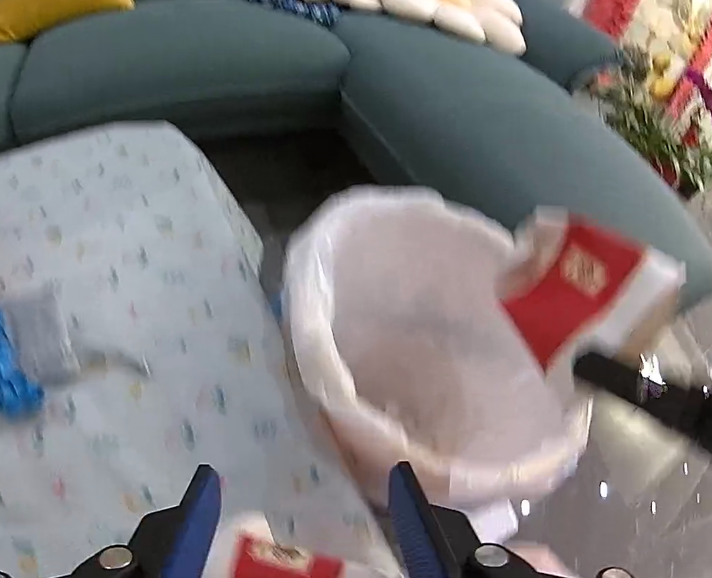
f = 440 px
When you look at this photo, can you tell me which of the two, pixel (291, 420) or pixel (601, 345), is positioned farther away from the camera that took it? Pixel (291, 420).
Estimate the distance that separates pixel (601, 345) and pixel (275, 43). ~88.6 centimeters.
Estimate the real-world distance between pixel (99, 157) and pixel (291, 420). ~33.5 centimeters.
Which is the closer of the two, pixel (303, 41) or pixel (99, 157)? Pixel (99, 157).
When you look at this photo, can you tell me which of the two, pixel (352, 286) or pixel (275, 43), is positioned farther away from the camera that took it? Pixel (275, 43).
